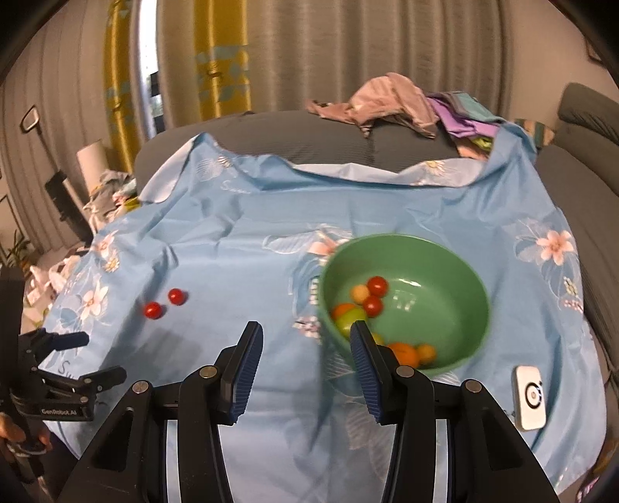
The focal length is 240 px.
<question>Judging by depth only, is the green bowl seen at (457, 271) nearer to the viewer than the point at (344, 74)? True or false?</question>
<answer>true</answer>
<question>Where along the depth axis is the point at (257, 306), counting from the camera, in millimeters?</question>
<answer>I'd estimate 328 mm.</answer>
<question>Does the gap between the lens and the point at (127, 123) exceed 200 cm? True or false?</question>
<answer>false</answer>
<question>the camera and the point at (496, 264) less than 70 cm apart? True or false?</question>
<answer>true</answer>
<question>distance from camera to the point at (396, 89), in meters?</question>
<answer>Close to 0.496 m.</answer>
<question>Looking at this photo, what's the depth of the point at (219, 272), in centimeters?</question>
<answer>Its depth is about 38.2 cm.</answer>
